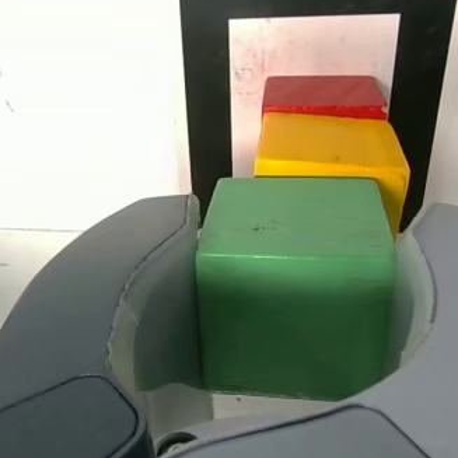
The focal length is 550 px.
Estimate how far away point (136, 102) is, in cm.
22.4
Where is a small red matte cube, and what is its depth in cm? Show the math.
Pixel: (311, 95)
Edge pixels: (265, 92), (384, 98)
Size in the image = sqrt((384 - 265)**2 + (98 - 92)**2) = 119 px
True size ~ 4.0 cm
Depth = focal length * true size / size in the image = 550 * 4.0 / 119 = 18.5 cm
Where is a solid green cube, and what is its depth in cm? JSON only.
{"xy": [303, 272], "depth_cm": 10.4}
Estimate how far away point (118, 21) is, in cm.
20.9
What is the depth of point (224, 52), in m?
0.209
